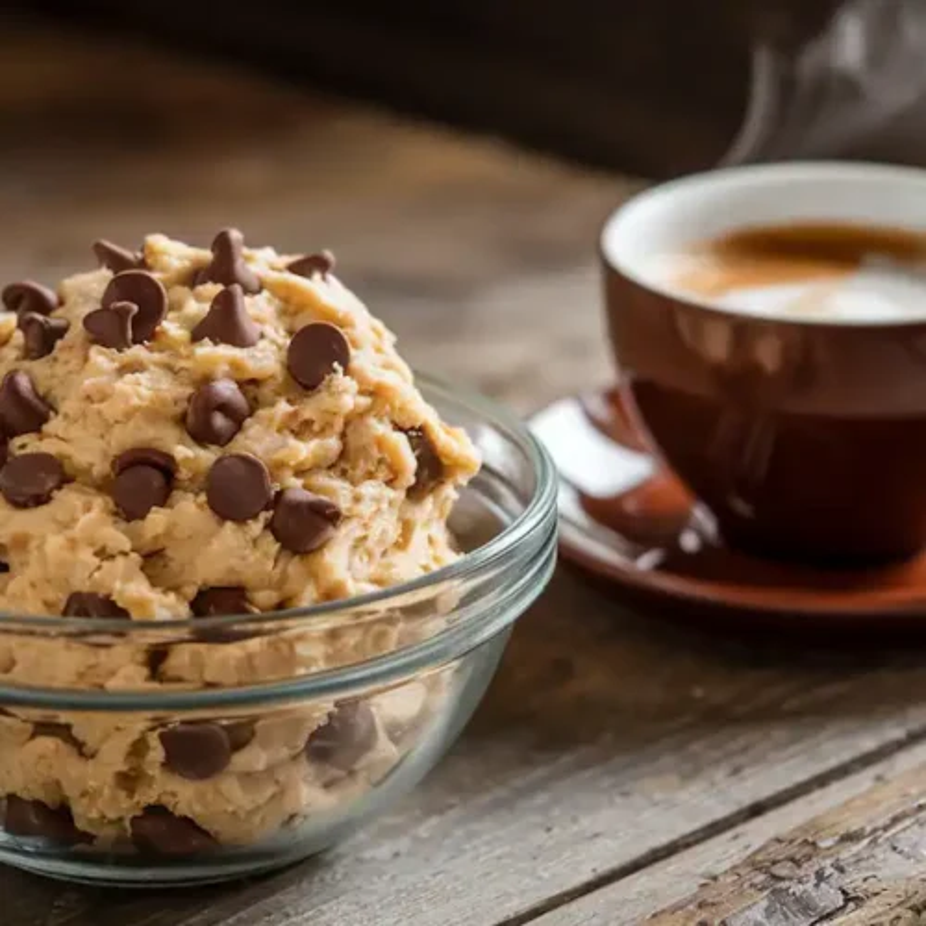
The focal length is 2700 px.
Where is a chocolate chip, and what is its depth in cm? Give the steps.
Position in the image: (169, 834)
Edges: (130, 825), (217, 845)
Span in pixels = sqrt((217 - 130)**2 + (845 - 825)**2) = 89 px
Physical span ~ 1.3 cm
Distance = focal length * physical span / span in pixels = 2700 * 1.3 / 89 = 39.4 cm
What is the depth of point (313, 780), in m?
0.398
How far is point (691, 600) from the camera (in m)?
0.481
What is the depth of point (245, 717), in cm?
38.5
